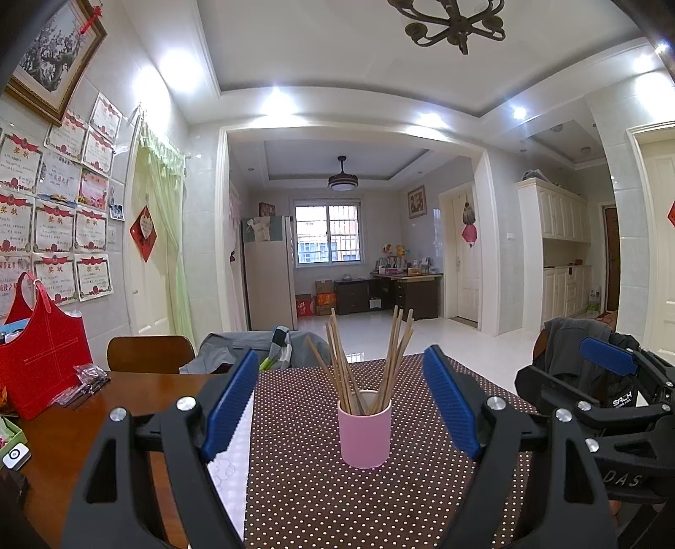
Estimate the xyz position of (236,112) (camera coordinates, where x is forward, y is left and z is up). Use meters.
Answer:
(1.910, 0.973, 1.598)

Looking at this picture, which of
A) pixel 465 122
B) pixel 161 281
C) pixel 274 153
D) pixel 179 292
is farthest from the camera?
pixel 274 153

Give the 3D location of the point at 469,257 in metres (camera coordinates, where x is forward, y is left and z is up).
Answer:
(3.384, -1.864, 0.352)

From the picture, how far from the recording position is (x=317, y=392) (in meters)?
0.578

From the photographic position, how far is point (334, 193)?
4.844 meters

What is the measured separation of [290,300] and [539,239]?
11.478 ft

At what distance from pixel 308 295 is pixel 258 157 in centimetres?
255.4

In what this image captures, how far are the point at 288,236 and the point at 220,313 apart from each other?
1800 millimetres

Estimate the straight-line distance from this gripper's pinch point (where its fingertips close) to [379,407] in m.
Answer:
0.263

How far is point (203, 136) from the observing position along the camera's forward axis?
195.2cm

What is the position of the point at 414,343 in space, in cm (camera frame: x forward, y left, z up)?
(282.9, -86.5, -70.7)

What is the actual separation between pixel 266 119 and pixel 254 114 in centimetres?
14.0

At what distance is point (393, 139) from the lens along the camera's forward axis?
2.555m

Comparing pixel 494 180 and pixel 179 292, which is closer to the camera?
pixel 179 292

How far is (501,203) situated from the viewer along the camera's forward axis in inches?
104.68

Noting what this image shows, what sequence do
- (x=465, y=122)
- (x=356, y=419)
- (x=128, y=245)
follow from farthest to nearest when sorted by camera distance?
(x=465, y=122)
(x=128, y=245)
(x=356, y=419)

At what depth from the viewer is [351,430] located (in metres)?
0.315

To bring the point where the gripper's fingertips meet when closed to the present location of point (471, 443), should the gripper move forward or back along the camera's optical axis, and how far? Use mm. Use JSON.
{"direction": "back", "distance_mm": 66}

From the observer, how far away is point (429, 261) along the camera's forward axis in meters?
4.145

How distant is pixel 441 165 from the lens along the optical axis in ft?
11.805

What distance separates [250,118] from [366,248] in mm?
3359

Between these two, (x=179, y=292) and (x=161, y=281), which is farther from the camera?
(x=179, y=292)

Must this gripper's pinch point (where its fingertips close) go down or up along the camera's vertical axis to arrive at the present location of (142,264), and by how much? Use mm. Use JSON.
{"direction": "up", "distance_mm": 158}

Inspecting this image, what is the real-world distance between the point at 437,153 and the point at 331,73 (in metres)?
2.159

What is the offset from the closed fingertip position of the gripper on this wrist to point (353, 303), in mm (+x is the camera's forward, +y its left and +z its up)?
(4459, -252, -332)

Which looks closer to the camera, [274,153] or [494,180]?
[494,180]

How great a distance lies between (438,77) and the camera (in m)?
1.627
